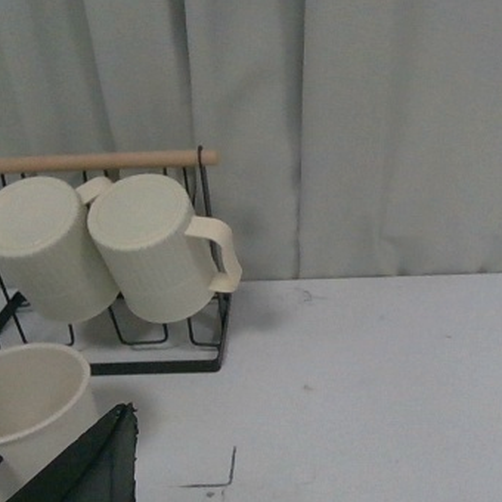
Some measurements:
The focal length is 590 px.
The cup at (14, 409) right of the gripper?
No
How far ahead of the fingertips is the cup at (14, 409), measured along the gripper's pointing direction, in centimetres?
23.4
